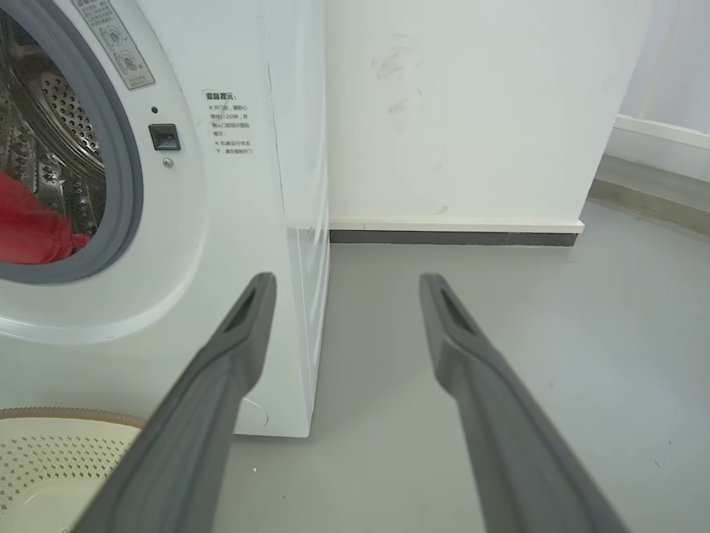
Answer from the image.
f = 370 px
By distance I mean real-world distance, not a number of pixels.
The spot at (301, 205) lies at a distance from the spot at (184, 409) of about 0.365 meters.
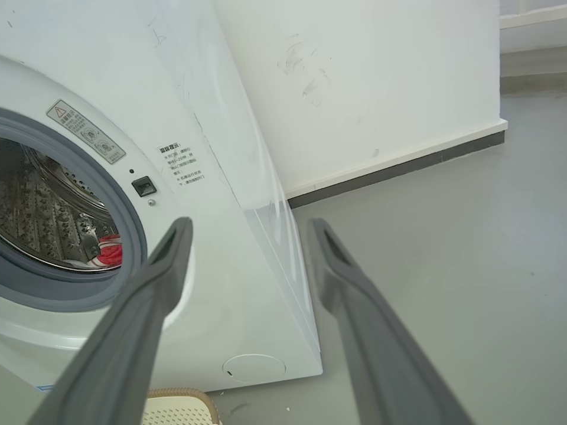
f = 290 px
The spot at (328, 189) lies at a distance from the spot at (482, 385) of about 0.663 meters.
